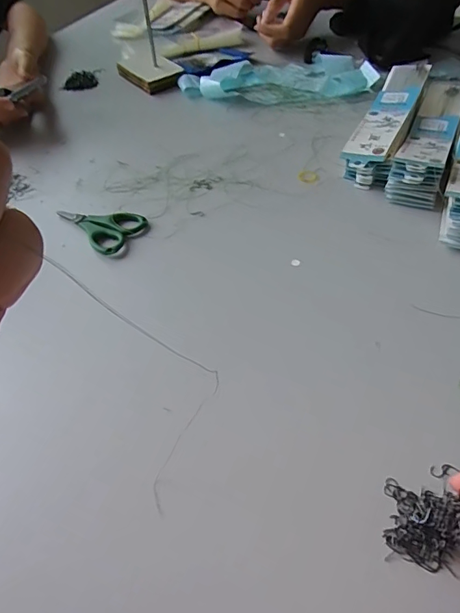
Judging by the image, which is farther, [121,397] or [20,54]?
[20,54]

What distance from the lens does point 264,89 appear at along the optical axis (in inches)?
23.99

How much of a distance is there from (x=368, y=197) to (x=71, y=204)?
0.31m

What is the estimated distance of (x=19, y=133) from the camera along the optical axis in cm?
55.2

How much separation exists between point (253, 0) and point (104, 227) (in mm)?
572

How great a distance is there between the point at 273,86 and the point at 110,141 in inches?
9.80

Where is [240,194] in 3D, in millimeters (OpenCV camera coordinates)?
(11, -119, 467)

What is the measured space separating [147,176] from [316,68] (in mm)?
343

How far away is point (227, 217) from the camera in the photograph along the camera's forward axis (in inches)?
17.54

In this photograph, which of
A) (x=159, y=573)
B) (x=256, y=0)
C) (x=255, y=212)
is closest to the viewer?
(x=159, y=573)

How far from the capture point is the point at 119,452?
357 mm

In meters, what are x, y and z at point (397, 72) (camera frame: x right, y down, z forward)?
(0.206, -0.287, 0.538)

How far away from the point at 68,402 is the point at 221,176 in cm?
28.5

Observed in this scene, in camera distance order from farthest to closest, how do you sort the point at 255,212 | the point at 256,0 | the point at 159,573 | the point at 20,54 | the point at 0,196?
the point at 256,0
the point at 20,54
the point at 255,212
the point at 159,573
the point at 0,196

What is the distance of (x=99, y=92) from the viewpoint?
62.0 centimetres

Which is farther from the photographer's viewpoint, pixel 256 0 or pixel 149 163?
pixel 256 0

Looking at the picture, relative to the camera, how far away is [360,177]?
458 mm

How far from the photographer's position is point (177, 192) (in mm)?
467

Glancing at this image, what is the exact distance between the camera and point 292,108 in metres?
0.58

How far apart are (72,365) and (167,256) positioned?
5.17 inches

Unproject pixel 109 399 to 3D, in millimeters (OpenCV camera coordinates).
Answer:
(-100, 77, 365)

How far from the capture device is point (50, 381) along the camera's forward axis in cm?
33.8

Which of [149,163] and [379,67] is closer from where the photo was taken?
[149,163]
